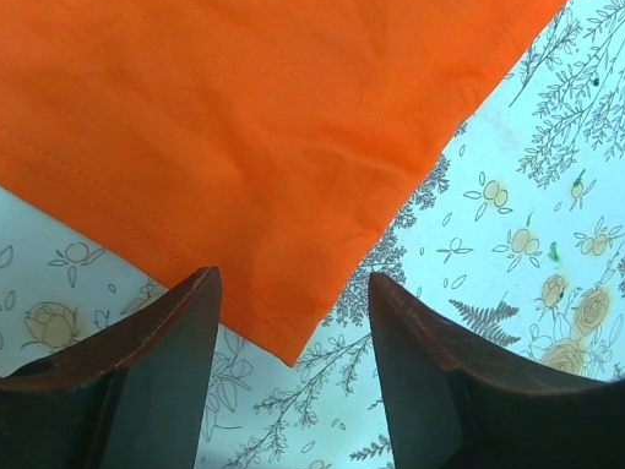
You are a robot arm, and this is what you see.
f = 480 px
Comparing the spot at column 224, row 129 with the spot at column 47, row 81, the object at greater depth is the spot at column 224, row 129.
Comparing the spot at column 544, row 197 with the spot at column 374, row 69, the object at greater depth is the spot at column 544, row 197.
Comparing the spot at column 227, row 102 with the spot at column 545, row 105, the object at greater depth is the spot at column 545, row 105.
The spot at column 330, row 442 sits 0.243 m from the camera.
The distance of the spot at column 224, row 129 from the spot at column 544, row 197 is about 0.171 m.
